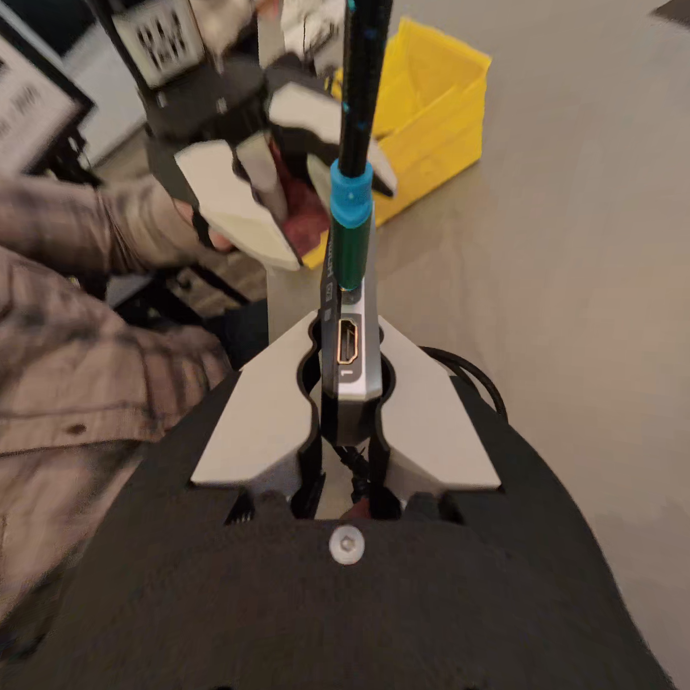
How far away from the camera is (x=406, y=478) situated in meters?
0.069

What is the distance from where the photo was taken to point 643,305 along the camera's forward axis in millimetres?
237

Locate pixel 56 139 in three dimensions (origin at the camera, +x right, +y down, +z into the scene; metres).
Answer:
(-0.478, -0.342, 0.485)

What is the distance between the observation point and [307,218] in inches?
8.36

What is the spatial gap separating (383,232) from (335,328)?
34.6 cm

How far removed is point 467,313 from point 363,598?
29.3 centimetres

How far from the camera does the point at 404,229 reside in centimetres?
38.2

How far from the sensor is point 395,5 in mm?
677

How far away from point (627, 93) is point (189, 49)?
0.441m

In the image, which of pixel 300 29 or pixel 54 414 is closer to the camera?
pixel 54 414

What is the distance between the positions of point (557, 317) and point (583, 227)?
100 mm

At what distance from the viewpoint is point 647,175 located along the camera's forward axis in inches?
10.82

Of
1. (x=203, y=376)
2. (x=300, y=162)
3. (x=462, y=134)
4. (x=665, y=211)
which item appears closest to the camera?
(x=300, y=162)

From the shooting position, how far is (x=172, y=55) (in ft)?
0.528

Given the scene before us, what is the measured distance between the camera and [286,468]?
6.8 centimetres

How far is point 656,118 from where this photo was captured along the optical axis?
0.293 meters

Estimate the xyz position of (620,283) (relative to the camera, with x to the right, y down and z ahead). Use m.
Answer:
(0.238, -0.054, 0.250)

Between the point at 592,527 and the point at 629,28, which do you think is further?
the point at 629,28

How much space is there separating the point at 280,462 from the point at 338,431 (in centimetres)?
2.4

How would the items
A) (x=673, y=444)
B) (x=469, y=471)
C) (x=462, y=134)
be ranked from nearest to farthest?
(x=469, y=471) < (x=673, y=444) < (x=462, y=134)

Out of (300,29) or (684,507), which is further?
(300,29)

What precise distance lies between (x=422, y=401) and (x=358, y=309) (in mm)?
34

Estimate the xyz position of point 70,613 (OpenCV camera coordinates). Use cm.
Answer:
(-4.2, 4.1, 4.5)
